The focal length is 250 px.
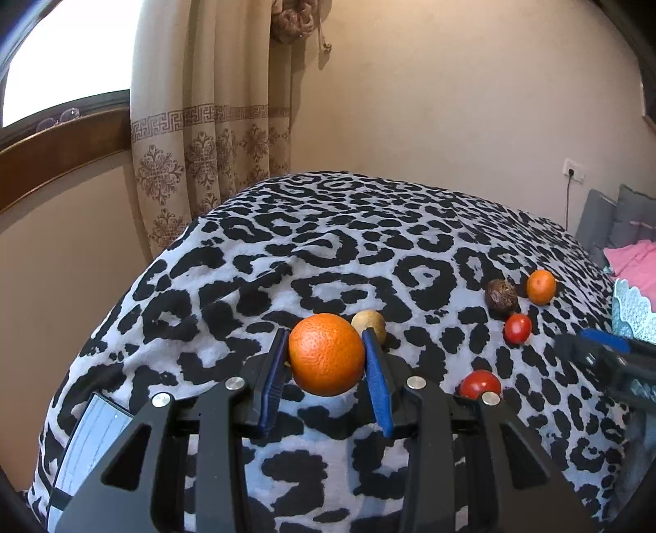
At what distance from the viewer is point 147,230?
0.545 metres

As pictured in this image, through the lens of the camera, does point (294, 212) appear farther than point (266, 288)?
Yes

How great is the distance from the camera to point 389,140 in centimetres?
103.2

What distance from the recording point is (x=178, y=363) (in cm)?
14.3

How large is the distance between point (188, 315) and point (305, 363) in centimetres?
12.7

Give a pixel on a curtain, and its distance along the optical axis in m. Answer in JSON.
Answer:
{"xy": [205, 123], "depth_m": 0.479}

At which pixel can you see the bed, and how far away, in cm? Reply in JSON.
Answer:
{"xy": [328, 254], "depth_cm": 25.7}

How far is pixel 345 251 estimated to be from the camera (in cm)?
26.5

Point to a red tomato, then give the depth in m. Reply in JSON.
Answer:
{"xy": [480, 383], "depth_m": 0.126}

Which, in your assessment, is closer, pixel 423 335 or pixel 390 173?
pixel 423 335

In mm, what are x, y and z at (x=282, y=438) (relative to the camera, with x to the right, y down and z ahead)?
(-24, 94, 117)

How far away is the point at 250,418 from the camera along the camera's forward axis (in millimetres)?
62

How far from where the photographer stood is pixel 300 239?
10.74 inches

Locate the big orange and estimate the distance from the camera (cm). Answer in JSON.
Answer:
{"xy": [326, 354], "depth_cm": 9.9}

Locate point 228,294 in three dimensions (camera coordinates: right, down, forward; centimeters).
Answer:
(-7.9, 1.9, 19.7)

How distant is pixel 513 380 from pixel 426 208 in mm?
305

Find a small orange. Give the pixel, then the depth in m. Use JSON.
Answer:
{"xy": [541, 287], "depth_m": 0.202}

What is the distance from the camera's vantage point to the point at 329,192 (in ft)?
1.364

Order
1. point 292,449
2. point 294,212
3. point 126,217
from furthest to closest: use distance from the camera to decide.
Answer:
1. point 126,217
2. point 294,212
3. point 292,449

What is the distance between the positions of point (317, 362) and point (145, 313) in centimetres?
15.8

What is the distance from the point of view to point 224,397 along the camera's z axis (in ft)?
0.216

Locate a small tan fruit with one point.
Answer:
(369, 325)

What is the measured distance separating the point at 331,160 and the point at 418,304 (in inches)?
43.63
